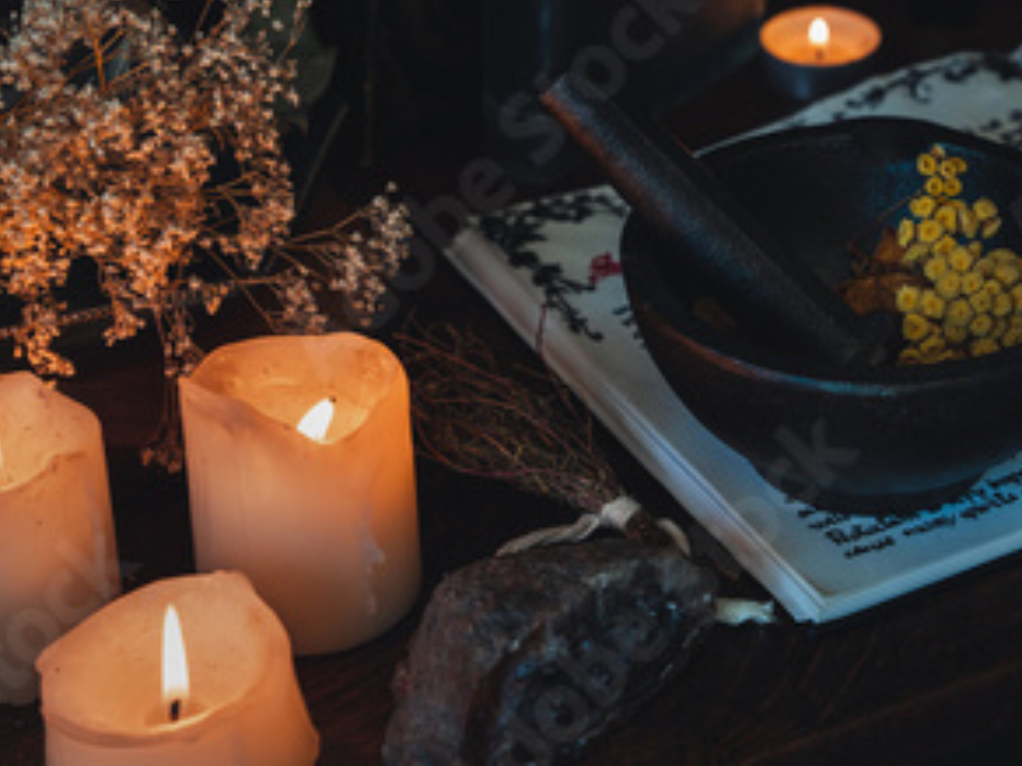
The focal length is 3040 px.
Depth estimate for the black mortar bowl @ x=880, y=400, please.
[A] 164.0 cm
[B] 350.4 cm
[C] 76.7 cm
C
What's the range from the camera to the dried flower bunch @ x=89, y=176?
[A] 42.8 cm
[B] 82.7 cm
B
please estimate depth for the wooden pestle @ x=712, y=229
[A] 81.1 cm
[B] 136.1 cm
A
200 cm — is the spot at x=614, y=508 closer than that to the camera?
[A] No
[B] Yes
B
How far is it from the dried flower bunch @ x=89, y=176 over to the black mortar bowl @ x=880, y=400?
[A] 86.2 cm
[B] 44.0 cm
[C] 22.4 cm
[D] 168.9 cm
C
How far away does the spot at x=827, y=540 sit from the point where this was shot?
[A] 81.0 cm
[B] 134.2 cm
A
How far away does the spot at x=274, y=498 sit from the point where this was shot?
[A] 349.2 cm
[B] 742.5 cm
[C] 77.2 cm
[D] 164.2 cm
C
